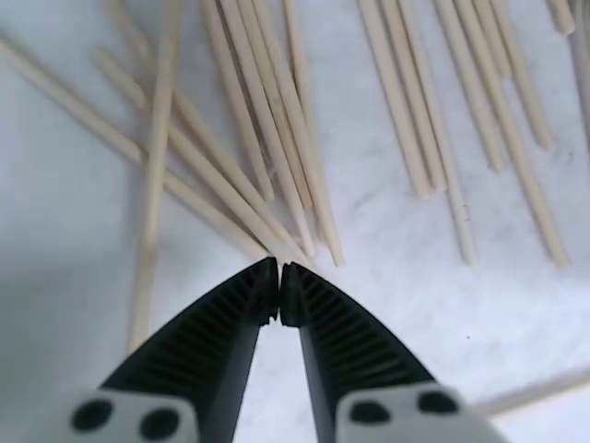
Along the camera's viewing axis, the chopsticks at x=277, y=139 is 6 inches out.
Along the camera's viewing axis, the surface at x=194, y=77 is 6 inches out.
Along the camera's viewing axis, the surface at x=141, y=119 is 6 inches out.
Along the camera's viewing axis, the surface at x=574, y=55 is 7 inches out.
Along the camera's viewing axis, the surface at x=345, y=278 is 7 inches out.
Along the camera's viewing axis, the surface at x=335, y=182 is 7 inches out.
